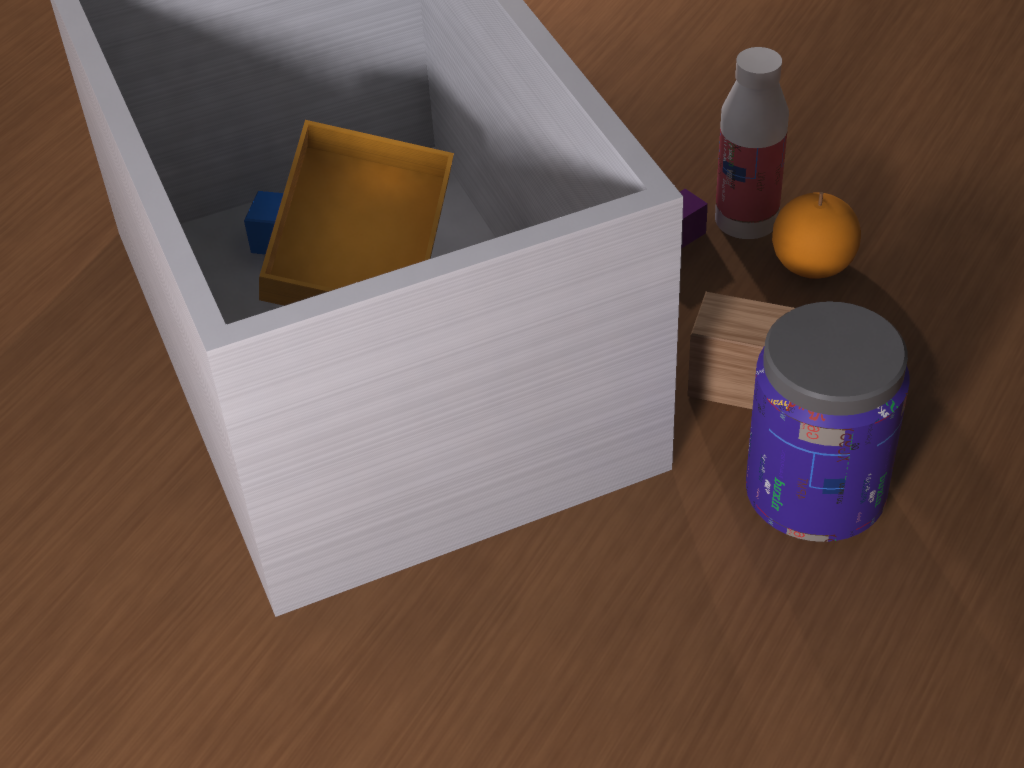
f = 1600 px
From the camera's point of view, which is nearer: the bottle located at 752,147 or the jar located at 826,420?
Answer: the jar
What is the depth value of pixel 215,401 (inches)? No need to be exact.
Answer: 33 in
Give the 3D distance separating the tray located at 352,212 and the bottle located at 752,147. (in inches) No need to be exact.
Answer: 11 in
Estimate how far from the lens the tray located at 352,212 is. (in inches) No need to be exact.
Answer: 40 in
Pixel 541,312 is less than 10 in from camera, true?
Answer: no
